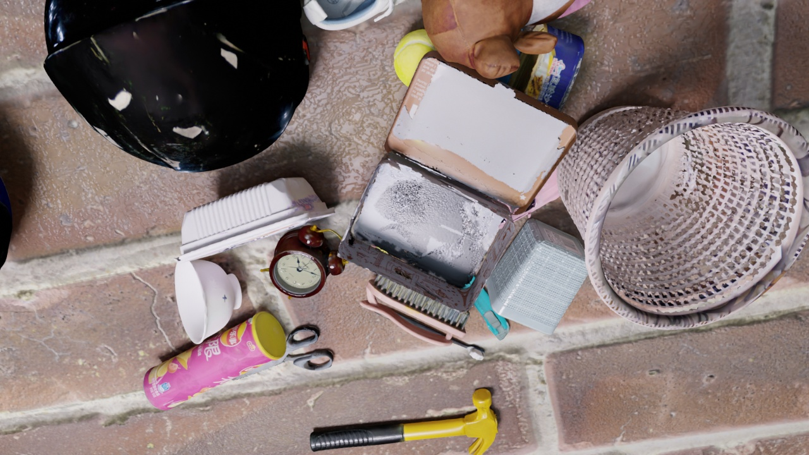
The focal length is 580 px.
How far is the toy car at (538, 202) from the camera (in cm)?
72.4
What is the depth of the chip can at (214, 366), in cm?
84.5
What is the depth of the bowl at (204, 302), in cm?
78.7
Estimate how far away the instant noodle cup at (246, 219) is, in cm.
70.9
